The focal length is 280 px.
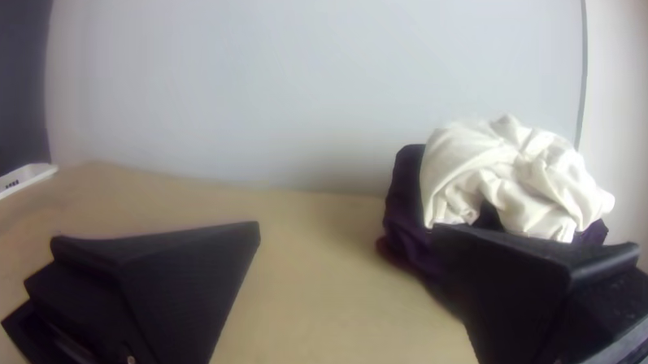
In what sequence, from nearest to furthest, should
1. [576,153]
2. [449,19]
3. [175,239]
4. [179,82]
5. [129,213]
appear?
[175,239] → [576,153] → [129,213] → [449,19] → [179,82]

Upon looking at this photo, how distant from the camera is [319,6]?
56.0cm

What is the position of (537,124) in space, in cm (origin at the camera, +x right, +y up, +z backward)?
(54.3, 13.7, -55.1)

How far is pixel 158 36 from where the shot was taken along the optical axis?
662mm

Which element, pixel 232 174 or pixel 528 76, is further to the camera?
pixel 232 174

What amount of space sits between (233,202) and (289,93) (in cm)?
29.6

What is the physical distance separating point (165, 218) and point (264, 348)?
32.8 cm

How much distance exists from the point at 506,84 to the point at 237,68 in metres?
0.68

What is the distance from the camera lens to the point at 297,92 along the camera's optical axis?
64.7cm

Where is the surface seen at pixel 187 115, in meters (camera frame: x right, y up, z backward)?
(-0.401, 0.183, -0.729)

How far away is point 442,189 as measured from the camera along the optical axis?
27.1 centimetres

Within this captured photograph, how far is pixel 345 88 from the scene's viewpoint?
62.3 centimetres

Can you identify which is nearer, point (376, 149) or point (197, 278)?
point (197, 278)

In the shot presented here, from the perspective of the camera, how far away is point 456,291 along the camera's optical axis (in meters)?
0.08

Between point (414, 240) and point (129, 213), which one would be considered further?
point (129, 213)

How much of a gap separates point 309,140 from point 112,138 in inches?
31.14

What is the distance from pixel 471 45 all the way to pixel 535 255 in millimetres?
649

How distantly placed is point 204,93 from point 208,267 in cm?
73.8

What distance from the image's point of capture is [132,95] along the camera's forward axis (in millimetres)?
750

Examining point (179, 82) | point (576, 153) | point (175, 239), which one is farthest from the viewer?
point (179, 82)

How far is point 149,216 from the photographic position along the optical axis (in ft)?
1.47

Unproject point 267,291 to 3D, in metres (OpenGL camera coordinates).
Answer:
(-0.067, -0.129, -0.307)

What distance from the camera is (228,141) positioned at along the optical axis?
2.393 ft
